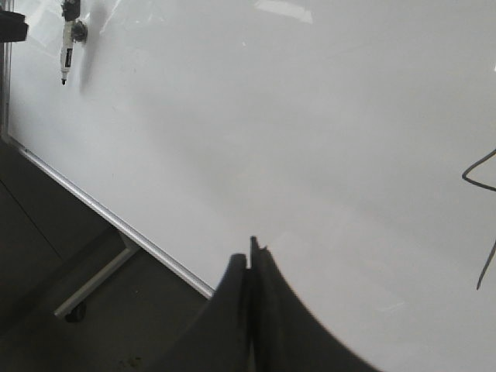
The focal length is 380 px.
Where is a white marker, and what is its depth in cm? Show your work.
Location: (66, 53)
Endpoints: (62, 84), (70, 21)
Size in pixels = √((70 - 62)² + (84 - 21)²) = 64 px
Actual size ≈ 9.7 cm
Depth = focal length × actual size / size in pixels = 380 × 9.7 / 64 = 57.6 cm
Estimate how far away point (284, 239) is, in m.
0.422
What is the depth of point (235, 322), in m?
0.077
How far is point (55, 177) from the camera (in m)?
0.655
